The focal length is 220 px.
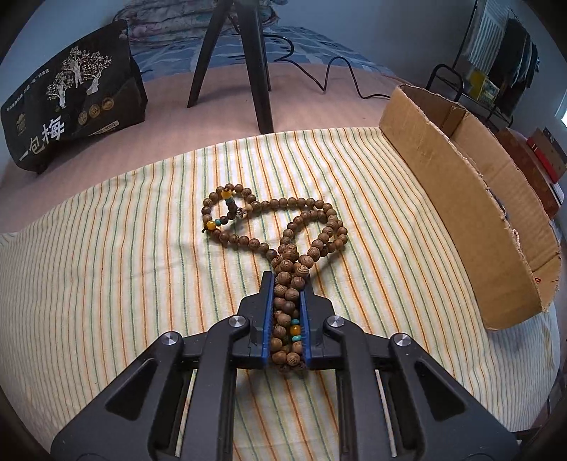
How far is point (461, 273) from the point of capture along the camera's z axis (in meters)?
0.134

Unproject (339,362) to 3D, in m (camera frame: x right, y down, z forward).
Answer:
(0.019, 0.047, 0.062)

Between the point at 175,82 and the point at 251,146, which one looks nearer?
the point at 251,146

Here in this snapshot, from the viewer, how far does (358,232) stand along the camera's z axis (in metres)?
0.146

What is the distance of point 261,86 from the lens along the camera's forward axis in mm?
184

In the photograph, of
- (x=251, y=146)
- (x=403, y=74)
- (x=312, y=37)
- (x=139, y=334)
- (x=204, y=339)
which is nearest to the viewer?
(x=204, y=339)

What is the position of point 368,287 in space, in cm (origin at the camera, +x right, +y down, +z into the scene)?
(5.3, 4.0, 12.4)

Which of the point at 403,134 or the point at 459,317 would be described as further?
the point at 403,134

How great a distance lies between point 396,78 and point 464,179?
1.550 feet

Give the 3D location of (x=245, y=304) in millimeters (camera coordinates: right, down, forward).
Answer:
(-17, 35, 90)

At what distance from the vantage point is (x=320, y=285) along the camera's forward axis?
12.2 centimetres

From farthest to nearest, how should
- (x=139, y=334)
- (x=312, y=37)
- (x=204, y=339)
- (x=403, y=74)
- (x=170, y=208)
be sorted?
(x=403, y=74) → (x=312, y=37) → (x=170, y=208) → (x=139, y=334) → (x=204, y=339)

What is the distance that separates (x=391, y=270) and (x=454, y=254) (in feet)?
0.247

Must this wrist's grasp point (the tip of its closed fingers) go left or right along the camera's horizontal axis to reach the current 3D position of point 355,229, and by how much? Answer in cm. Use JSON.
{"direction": "right", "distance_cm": 5.1}

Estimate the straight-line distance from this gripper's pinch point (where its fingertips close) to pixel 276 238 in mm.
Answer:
27

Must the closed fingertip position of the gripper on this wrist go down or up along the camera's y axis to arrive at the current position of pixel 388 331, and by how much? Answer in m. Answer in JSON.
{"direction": "down", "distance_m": 0.030}

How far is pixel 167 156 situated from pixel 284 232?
0.434 ft

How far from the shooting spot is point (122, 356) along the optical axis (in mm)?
85

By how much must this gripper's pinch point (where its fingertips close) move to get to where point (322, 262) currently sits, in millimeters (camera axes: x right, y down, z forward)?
(24, -11, 1)

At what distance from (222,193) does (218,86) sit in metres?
0.231

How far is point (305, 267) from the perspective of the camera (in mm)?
111

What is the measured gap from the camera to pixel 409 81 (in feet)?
4.663

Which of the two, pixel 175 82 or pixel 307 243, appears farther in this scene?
pixel 175 82

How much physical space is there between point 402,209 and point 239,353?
159 mm

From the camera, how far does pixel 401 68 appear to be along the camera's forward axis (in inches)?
51.99

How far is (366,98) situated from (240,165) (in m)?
0.255

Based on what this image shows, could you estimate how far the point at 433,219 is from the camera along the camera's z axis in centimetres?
16.0
